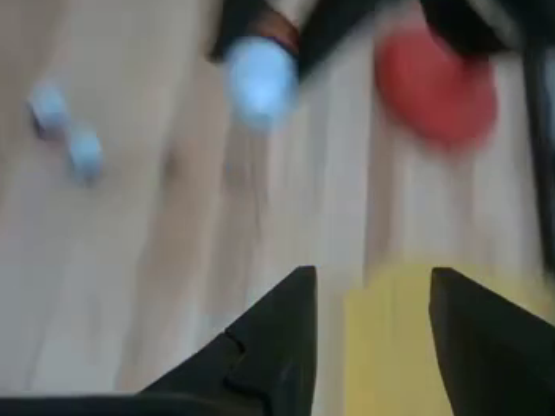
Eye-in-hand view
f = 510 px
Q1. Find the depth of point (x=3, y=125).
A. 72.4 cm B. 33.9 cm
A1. B

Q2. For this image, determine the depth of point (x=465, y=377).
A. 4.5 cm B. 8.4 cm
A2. B

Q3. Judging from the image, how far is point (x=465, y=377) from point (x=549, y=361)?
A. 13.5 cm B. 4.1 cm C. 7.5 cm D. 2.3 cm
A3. D

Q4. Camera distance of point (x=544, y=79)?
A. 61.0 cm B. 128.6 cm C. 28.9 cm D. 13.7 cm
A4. A

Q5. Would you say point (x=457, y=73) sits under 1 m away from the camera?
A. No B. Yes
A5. B

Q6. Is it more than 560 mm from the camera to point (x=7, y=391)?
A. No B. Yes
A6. A

